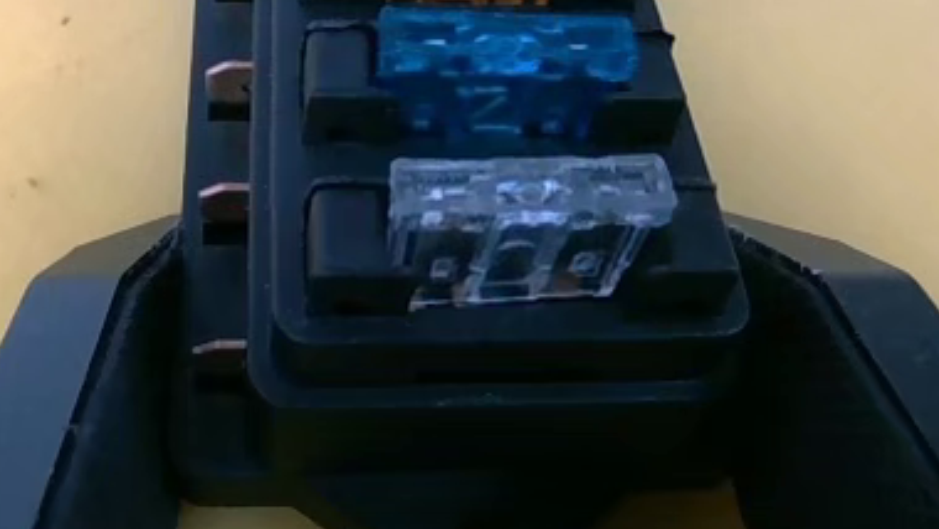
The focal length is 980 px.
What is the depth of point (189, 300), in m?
0.084
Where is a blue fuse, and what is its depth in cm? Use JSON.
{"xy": [463, 70], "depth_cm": 8.0}
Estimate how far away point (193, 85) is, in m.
0.100
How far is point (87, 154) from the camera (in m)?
0.111
